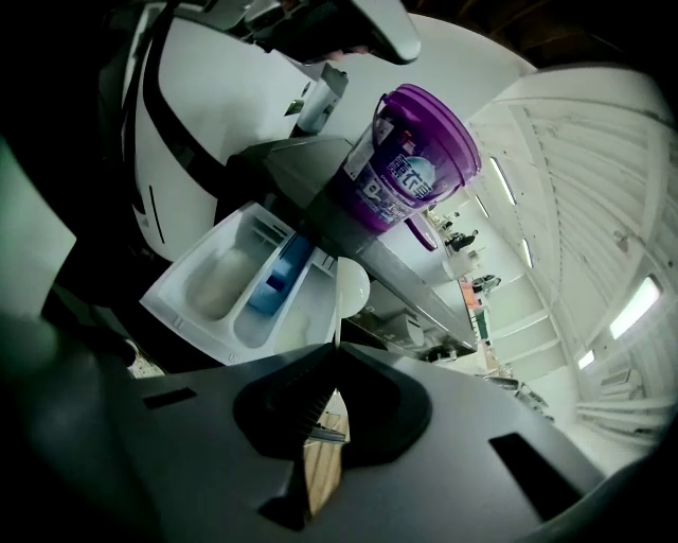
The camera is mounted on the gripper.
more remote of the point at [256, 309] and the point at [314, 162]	point at [314, 162]
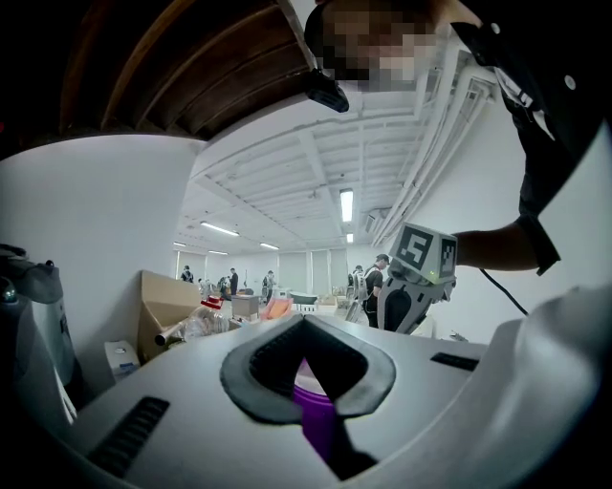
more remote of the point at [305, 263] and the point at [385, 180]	point at [305, 263]
